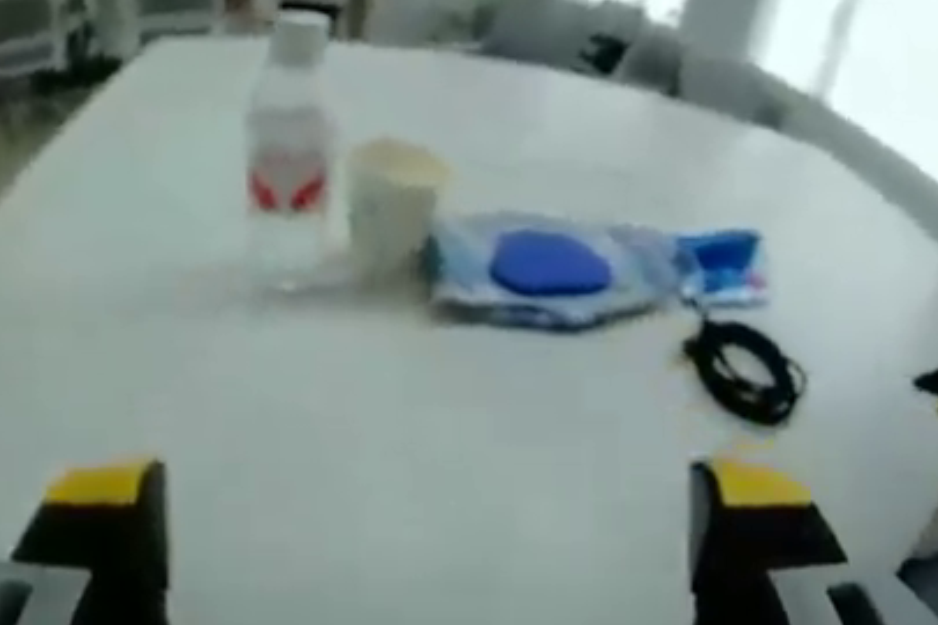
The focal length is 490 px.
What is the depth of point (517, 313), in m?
0.329
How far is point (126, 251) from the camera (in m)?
0.317
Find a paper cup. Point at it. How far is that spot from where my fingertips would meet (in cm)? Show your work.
Where the fingertips would meet: at (412, 454), depth: about 12.4 cm
Paper cup: at (394, 179), depth: about 30.2 cm
Ahead = object depth - fingertip depth = 30.2 - 12.4 = 17.8 cm
Right of the fingertips: about -1.4 cm
Down from the fingertips: about -10.4 cm
Total distance = sqrt(ahead^2 + right^2 + down^2) = sqrt(17.8^2 + (-1.4)^2 + (-10.4)^2) = 20.7 cm
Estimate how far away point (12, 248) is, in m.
0.290
